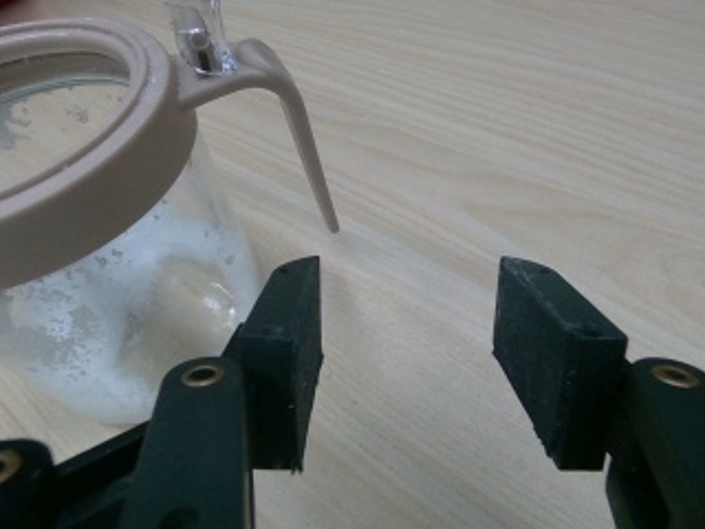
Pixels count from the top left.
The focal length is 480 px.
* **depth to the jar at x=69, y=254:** 9.6 centimeters
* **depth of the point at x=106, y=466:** 6.5 centimeters
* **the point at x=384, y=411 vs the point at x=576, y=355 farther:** The point at x=384, y=411
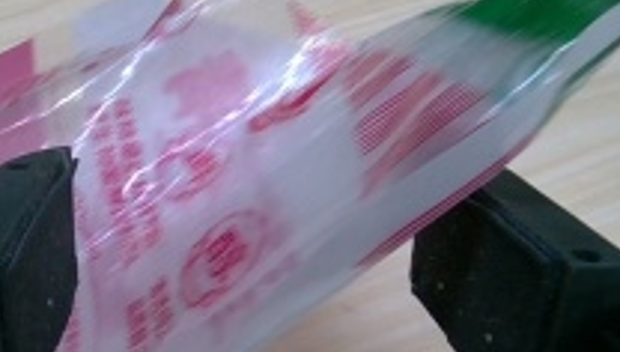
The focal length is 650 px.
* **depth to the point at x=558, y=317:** 7.5 centimeters
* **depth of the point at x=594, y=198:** 22.9 centimeters
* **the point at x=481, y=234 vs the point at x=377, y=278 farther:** The point at x=377, y=278
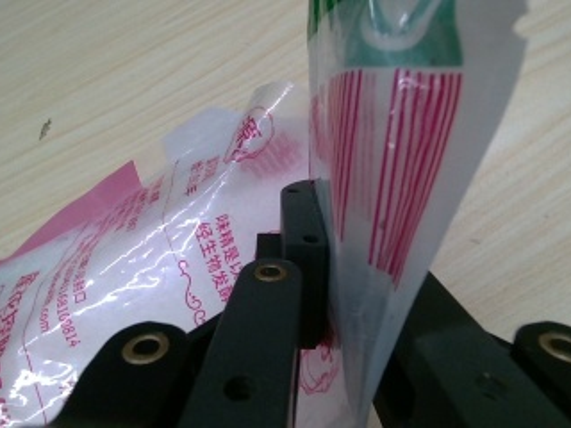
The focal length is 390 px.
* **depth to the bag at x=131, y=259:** 14.3 centimeters
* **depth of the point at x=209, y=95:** 20.5 centimeters
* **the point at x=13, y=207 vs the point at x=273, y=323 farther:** The point at x=13, y=207
